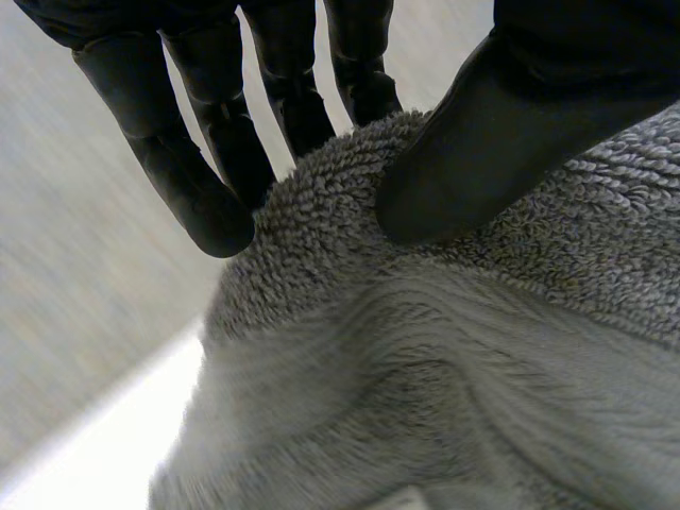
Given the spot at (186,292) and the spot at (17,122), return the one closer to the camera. The spot at (17,122)
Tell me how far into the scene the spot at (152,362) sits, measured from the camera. 63.4 centimeters
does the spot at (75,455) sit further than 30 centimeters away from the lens Yep
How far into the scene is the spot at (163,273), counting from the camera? 63.3 centimeters
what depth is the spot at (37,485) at 49.6 centimeters
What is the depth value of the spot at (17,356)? 55.7 centimeters
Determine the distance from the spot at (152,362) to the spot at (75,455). 15.5 centimeters
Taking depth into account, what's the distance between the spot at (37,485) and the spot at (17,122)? 45.1 centimeters
